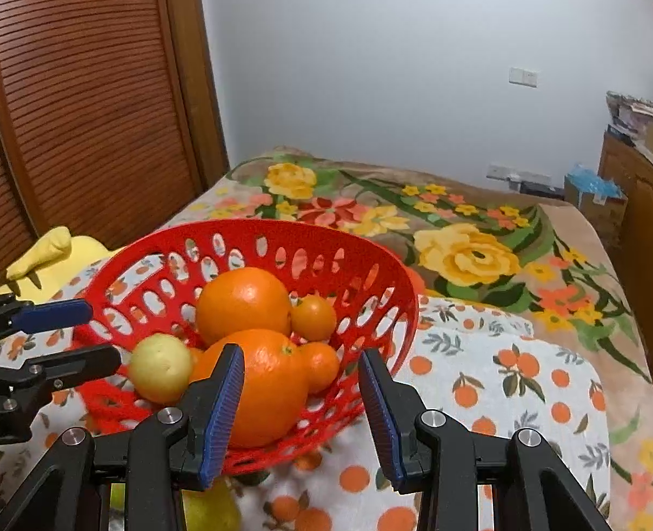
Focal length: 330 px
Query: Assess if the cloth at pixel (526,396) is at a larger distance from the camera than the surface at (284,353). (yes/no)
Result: Yes
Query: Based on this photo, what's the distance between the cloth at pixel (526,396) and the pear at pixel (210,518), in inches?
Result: ~9.8 in
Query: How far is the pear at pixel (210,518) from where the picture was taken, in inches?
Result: It's 5.1 in away.
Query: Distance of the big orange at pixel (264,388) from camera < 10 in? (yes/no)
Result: Yes
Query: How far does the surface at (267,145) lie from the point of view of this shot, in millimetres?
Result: 2247 mm, roughly.
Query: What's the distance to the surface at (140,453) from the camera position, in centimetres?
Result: 5.7 cm.
